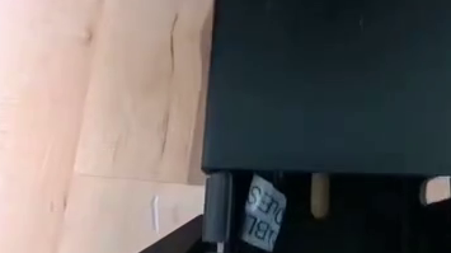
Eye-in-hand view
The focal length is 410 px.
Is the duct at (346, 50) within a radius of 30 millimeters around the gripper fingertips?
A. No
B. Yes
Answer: A. No
